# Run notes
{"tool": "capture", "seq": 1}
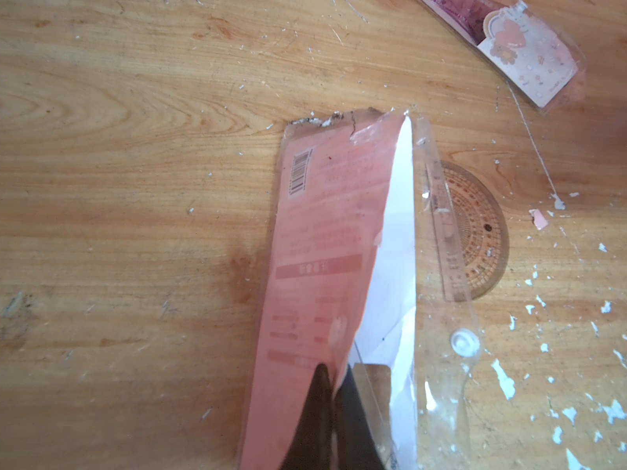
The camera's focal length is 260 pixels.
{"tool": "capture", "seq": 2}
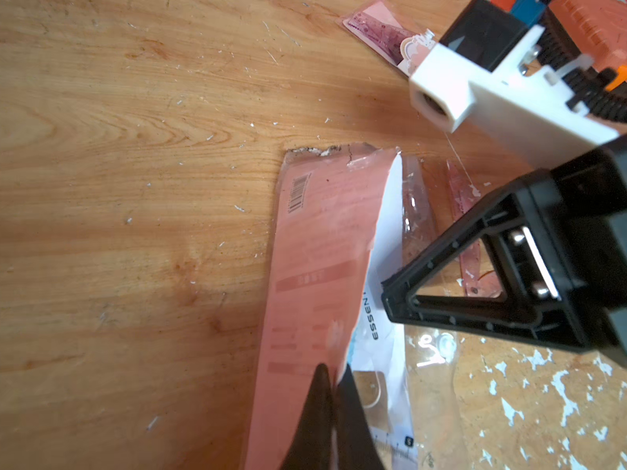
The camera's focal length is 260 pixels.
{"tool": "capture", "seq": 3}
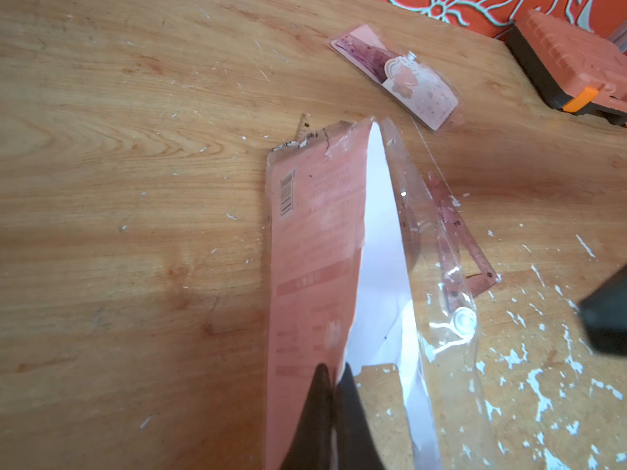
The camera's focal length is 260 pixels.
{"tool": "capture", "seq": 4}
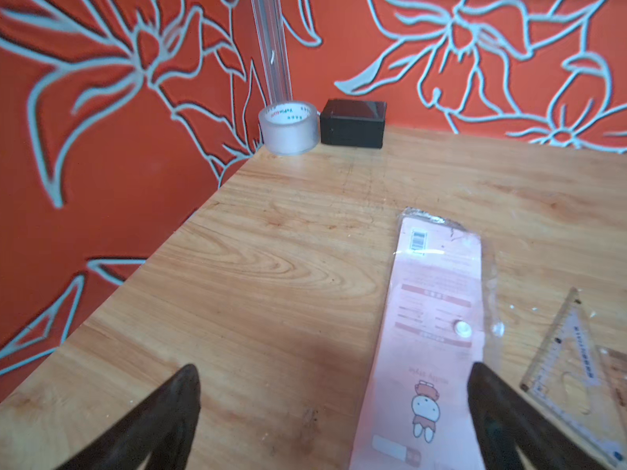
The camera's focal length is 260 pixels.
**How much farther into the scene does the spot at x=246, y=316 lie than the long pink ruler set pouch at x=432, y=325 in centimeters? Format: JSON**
{"value_cm": 3.3}

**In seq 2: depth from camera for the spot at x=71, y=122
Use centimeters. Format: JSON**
{"value_cm": 17.7}

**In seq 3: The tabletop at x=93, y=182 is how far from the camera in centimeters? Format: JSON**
{"value_cm": 17.4}

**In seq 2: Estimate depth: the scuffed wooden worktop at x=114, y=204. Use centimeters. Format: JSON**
{"value_cm": 16.3}

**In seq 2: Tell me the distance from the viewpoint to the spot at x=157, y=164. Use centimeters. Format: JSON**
{"value_cm": 17.8}

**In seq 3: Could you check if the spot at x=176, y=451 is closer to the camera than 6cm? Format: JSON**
{"value": false}

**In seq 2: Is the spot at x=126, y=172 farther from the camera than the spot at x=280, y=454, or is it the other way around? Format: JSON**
{"value": "spot at x=126, y=172"}

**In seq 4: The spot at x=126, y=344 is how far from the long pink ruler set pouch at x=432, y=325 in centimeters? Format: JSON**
{"value_cm": 25.8}

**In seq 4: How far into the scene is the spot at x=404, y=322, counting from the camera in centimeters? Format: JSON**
{"value_cm": 21.5}

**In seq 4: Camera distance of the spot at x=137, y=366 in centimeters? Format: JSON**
{"value_cm": 22.5}

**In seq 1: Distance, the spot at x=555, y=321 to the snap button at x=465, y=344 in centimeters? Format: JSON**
{"value_cm": 7.1}

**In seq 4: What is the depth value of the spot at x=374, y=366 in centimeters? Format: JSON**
{"value_cm": 20.0}

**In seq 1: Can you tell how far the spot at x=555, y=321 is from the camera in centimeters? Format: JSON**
{"value_cm": 16.6}

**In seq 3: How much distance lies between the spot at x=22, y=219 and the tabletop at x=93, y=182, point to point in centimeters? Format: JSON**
{"value_cm": 3.6}

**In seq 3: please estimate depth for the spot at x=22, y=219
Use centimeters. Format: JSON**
{"value_cm": 15.6}

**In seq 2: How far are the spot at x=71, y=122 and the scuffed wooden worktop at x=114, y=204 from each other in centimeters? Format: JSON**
{"value_cm": 6.4}

